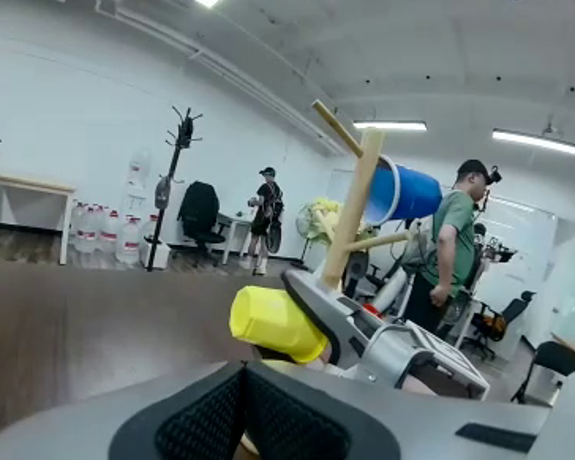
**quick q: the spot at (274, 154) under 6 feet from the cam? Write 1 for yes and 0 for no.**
0

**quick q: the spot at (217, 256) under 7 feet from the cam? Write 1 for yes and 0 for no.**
0

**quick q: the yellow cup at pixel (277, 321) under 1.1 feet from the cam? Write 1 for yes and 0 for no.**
1

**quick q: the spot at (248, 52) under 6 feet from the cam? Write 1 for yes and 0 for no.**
0

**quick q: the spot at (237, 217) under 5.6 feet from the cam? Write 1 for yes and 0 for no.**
0

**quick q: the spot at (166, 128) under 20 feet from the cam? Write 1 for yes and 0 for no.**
1

